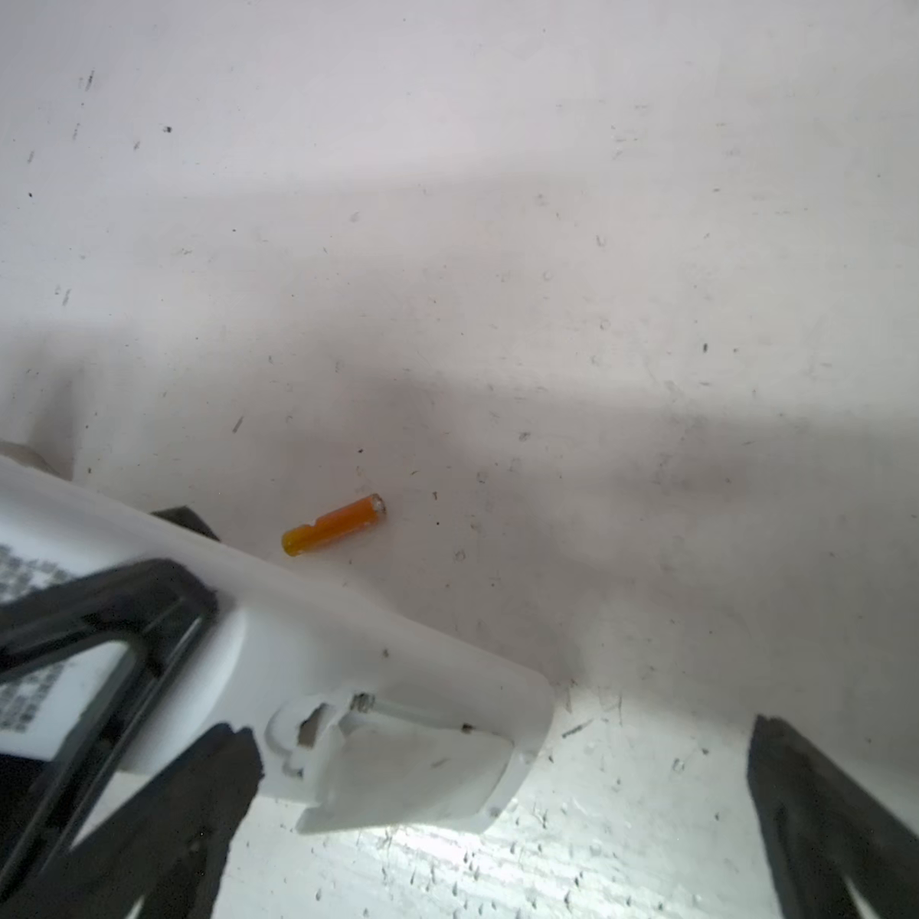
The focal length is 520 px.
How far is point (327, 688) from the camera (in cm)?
12.1
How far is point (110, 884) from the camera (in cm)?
6.3
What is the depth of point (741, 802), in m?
0.15
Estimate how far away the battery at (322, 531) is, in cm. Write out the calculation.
Real size ≈ 4.6 cm
Edge pixels: (283, 550), (384, 504)
Apparent size = sqrt((384 - 283)^2 + (550 - 504)^2) = 111 px
Distance = focal length * real size / apparent size = 520 * 4.6 / 111 = 21.5 cm
